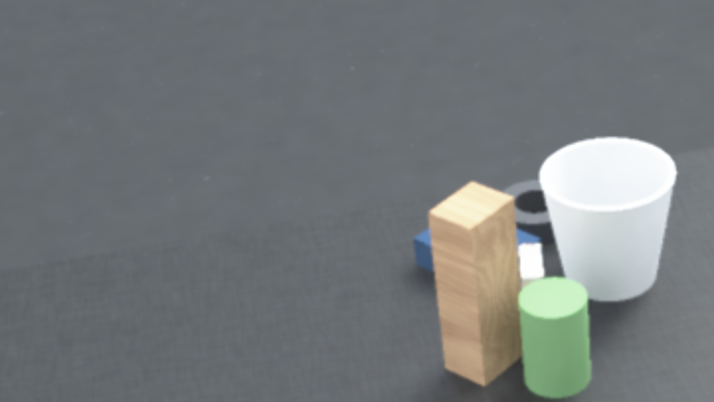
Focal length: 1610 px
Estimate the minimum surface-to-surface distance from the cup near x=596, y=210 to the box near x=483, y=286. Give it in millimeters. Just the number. 59
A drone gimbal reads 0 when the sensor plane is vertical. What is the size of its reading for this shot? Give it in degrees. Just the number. 32
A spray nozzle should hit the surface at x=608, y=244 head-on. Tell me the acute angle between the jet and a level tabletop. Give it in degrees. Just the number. 9
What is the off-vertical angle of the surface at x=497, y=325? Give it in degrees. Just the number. 0
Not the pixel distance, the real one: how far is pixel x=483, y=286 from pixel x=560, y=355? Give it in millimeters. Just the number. 64
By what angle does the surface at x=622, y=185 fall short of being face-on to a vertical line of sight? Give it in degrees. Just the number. 80
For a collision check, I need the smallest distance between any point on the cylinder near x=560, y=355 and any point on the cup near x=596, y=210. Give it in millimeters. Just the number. 54
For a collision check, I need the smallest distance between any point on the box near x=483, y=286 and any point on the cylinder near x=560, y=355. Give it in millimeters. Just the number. 11
